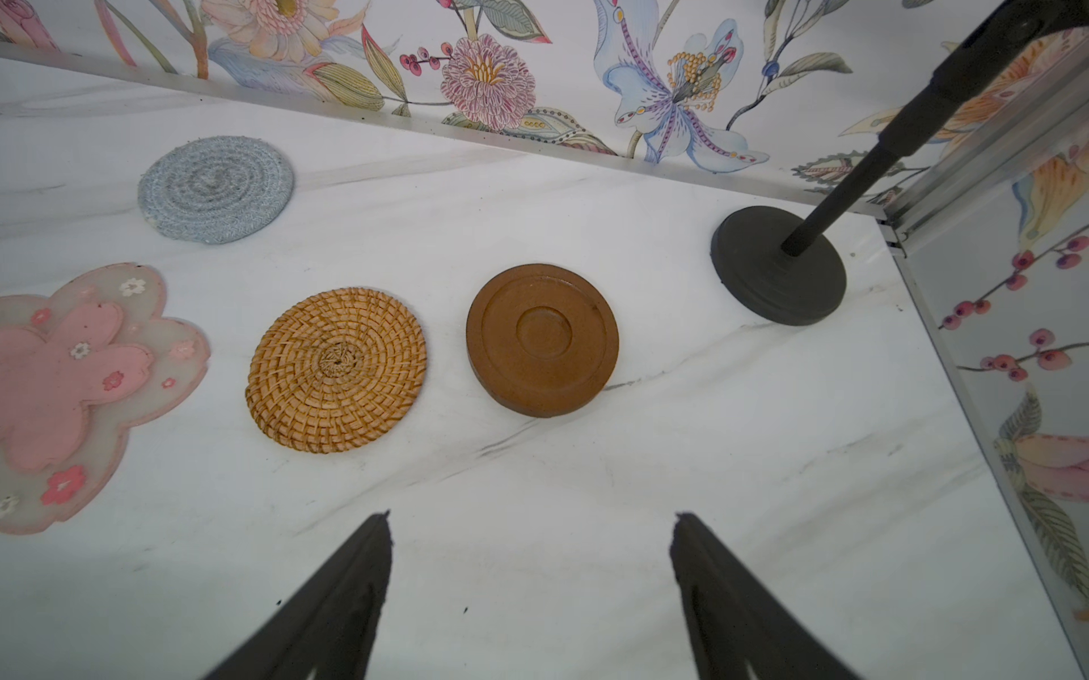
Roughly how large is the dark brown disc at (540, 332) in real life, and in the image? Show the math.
True span ≈ 10.9 cm
Edges: (523, 265), (561, 414)
Apparent span = √((561 − 523)² + (414 − 265)²) = 154 px
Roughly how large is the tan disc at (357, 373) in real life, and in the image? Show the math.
True span ≈ 10.7 cm
Edges: (254, 355), (421, 385)
Apparent span = √((421 − 254)² + (385 − 355)²) = 170 px
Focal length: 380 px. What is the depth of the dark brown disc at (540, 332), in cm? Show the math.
Distance = focal length × true span / apparent span = 380 × 10.9 / 154 = 26.9 cm
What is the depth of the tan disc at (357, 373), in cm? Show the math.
Distance = focal length × true span / apparent span = 380 × 10.7 / 170 = 23.9 cm
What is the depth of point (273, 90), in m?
0.393
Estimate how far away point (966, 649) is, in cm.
21.8
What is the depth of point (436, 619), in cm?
19.4
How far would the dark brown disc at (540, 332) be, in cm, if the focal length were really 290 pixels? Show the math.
Distance = focal length × true span / apparent span = 290 × 10.9 / 154 = 20.5 cm
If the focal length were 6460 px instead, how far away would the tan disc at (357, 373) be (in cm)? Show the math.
Distance = focal length × true span / apparent span = 6460 × 10.7 / 170 = 406.6 cm
